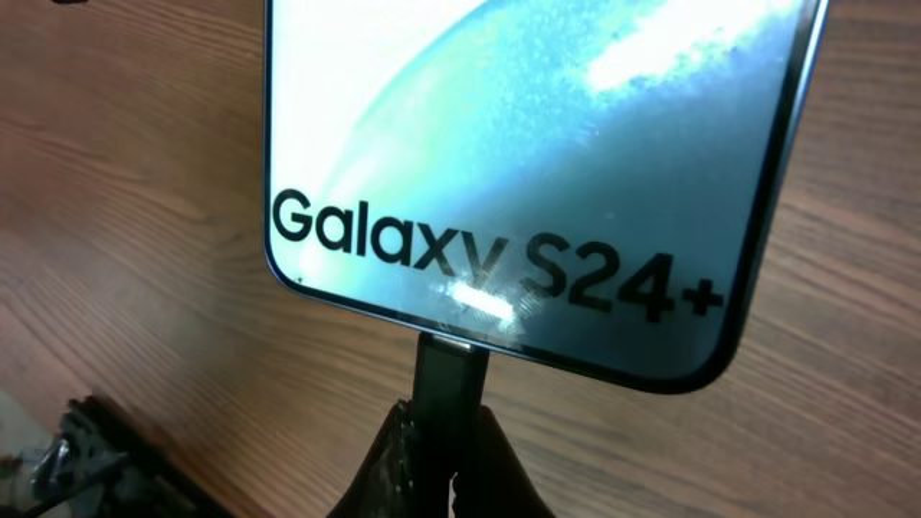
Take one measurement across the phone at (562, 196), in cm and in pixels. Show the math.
True size: about 7.4 cm
Endpoints: (265, 196), (776, 196)
Size in the image = 776 - 265 = 511 px
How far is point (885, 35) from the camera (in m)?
0.24
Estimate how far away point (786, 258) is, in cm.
25.0
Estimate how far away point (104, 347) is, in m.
0.43
